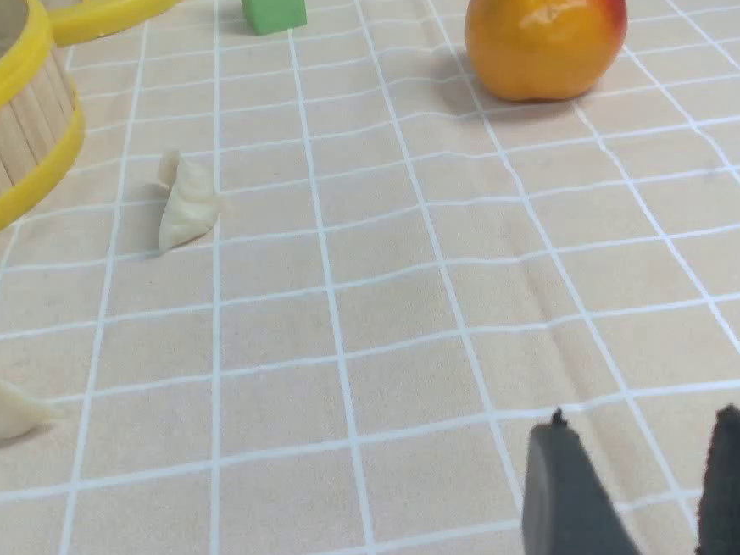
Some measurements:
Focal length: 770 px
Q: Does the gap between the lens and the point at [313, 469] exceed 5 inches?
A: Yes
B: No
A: A
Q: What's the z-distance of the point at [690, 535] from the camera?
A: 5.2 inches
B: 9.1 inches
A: B
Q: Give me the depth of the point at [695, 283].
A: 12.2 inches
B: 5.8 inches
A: A
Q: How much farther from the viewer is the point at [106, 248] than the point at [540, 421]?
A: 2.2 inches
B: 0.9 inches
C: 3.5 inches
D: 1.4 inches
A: C
